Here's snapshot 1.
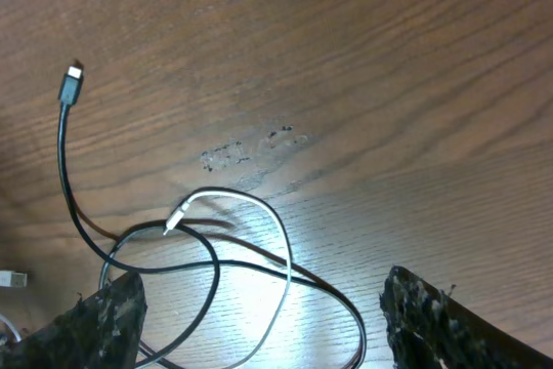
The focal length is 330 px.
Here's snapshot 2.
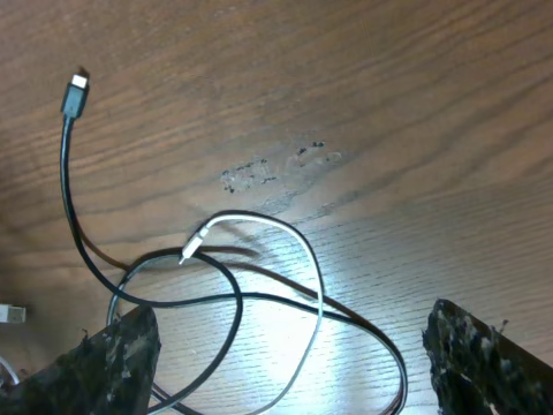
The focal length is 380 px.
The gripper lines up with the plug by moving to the left.
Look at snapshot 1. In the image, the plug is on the left.
